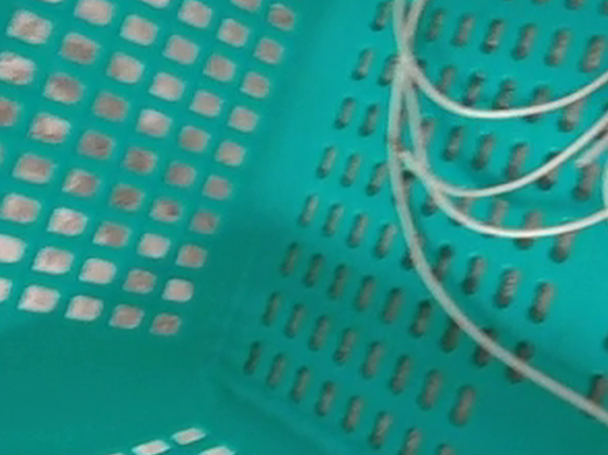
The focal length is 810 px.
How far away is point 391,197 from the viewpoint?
22.1 cm

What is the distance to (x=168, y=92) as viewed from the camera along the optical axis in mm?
220

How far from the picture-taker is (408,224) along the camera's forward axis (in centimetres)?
21.5

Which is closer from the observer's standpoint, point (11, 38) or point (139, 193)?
point (11, 38)

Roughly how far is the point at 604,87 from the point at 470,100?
34mm

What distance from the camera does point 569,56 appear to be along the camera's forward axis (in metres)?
0.198

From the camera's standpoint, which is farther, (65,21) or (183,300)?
(183,300)

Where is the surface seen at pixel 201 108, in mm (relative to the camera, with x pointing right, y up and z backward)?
(-29, 34, -228)

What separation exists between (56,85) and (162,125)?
0.105 feet

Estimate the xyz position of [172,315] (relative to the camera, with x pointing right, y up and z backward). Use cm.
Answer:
(-3.8, -2.5, -23.5)

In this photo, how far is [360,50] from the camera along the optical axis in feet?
0.768

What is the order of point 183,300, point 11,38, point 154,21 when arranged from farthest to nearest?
point 183,300 > point 154,21 > point 11,38

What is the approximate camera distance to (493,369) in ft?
0.647

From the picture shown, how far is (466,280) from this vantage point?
0.205 meters

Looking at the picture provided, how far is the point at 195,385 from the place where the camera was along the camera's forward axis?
9.34 inches

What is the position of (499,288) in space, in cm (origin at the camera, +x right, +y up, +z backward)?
(4.7, -1.4, -20.0)

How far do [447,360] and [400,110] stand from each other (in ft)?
0.220

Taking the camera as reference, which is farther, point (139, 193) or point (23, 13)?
point (139, 193)

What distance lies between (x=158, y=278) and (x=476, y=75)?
0.104 metres

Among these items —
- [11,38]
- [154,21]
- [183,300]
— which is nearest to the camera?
[11,38]

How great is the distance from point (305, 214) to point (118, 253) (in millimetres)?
55

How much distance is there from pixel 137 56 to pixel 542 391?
0.129 m

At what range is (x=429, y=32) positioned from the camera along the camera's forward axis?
0.731 ft
